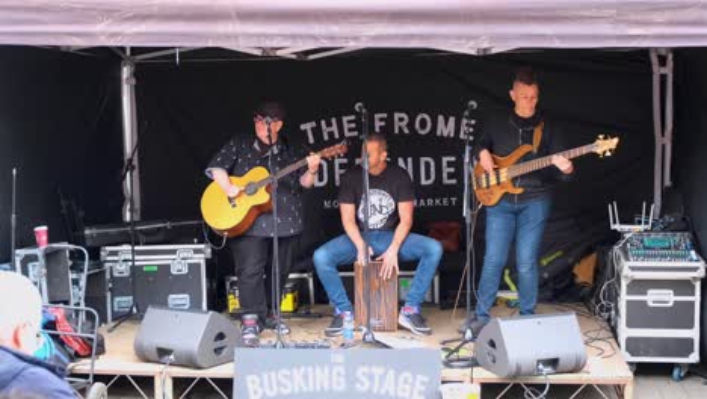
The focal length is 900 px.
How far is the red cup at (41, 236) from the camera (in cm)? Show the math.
Edge pixels: (40, 225), (42, 248)
Actual span: about 11.9 cm
Span in the image = sqrt((42 - 40)^2 + (248 - 225)^2) = 23 px
Distance from the camera = focal length * actual span / span in the image = 900 * 11.9 / 23 = 465.7 cm
